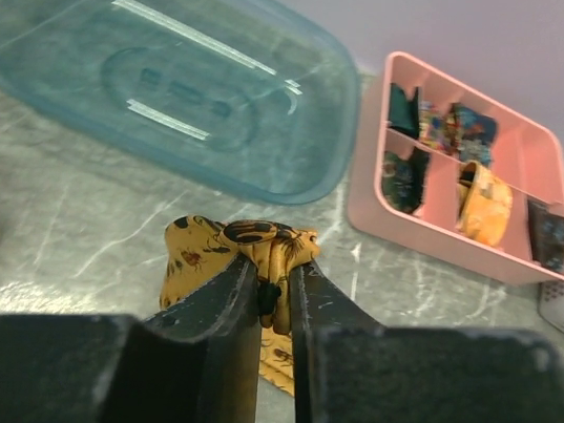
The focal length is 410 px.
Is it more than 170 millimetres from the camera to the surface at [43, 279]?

Yes.

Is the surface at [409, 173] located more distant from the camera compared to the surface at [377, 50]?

No.

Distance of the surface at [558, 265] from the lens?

511 millimetres.

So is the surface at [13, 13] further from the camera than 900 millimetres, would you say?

No.

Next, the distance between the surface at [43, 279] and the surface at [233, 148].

230 millimetres.

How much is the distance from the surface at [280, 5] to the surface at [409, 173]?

251 millimetres.

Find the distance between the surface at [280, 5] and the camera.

483 millimetres.

